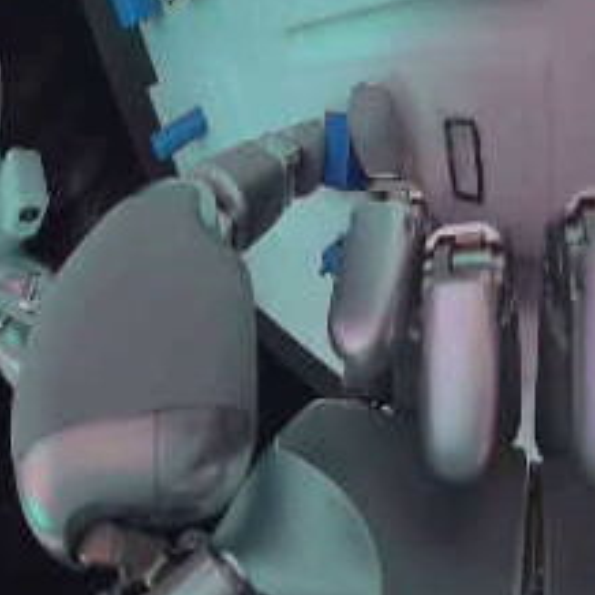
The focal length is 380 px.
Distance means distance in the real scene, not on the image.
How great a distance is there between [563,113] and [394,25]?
0.06 m

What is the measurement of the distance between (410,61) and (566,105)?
0.05 m

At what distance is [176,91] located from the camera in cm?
26.3

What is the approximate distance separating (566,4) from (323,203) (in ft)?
0.46

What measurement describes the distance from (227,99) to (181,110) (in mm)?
85

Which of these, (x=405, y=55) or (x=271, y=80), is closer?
(x=405, y=55)

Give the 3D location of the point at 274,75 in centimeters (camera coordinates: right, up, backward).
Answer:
(-1.2, 8.2, -16.1)

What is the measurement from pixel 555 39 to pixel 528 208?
1.57 inches

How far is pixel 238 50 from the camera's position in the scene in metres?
0.17

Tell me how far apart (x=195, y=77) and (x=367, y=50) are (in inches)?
6.20

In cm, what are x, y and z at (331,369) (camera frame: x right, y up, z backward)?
(2.9, -5.1, -32.8)

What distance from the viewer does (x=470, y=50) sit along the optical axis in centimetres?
8.4

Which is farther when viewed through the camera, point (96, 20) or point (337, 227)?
point (96, 20)

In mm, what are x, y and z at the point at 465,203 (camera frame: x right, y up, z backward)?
(54, 23, -110)

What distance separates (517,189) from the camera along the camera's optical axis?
0.09 meters

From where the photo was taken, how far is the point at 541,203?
0.293 ft

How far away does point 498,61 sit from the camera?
79 millimetres

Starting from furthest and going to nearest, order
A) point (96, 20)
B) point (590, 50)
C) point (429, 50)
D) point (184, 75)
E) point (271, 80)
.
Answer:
point (96, 20), point (184, 75), point (271, 80), point (429, 50), point (590, 50)

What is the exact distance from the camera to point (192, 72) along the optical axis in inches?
8.97

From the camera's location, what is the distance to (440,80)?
0.09 m

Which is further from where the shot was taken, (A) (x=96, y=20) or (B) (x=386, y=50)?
(A) (x=96, y=20)

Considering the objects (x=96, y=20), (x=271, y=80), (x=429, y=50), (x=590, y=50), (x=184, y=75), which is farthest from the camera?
(x=96, y=20)

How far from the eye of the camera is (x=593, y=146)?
7.2 cm
